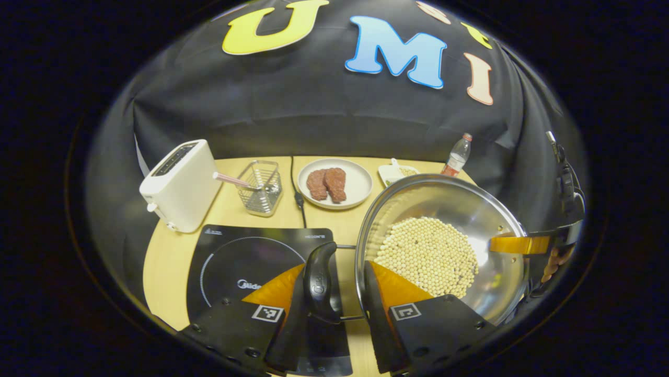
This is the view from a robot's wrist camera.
Is the steel pot at x=445, y=198 in excess of 10 centimetres from the lens? Answer yes or no.
yes
Distance from camera: which is greater, the surface at x=278, y=194 or the black induction cooktop at x=245, y=266?
the surface at x=278, y=194
Is the surface at x=336, y=181 located more distant from the camera compared to the surface at x=352, y=159? Answer yes or no.
no
I want to know how far the surface at x=400, y=286 is from the camera. (in cm) Roughly is fine. Say it as you would aloud.
nine centimetres
Depth-wise, which is further back, the surface at x=209, y=221 or the surface at x=311, y=97?
the surface at x=311, y=97
How far off is the surface at x=284, y=230 from whoever took this picture in cm? Roughly is fine. Say it as you would aloud.
twenty-nine centimetres
